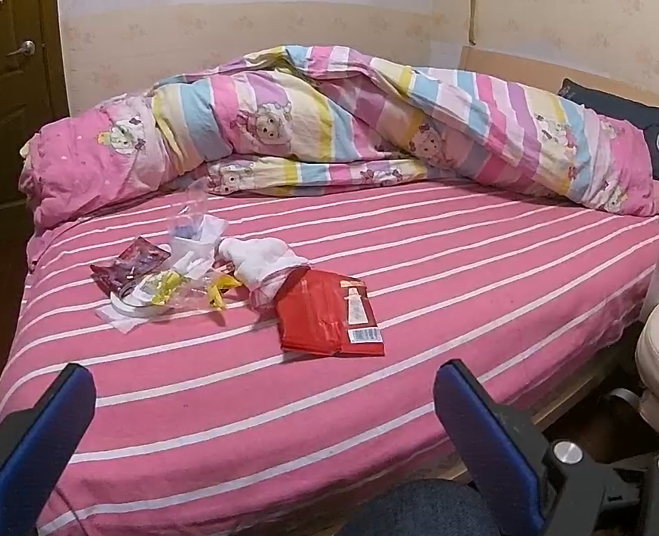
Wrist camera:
Point (545,367) vs point (205,407): is the first one farther from the camera?
1: No
2: Yes
Answer: 2
How far does point (522,399) sit from point (205,407)?
1: 0.13 m
2: 0.26 m
3: 0.49 m
Answer: 3
which of point (574,143) and point (546,341) does the camera see from farther away
1: point (546,341)
2: point (574,143)
Answer: 2
From where this photo was taken, how far away is point (376,490)?
1: 0.52 m
2: 0.29 m
Answer: 1
So is point (426,435) further from the camera than 0.77 m, would you say?
1: No
2: Yes
Answer: 1
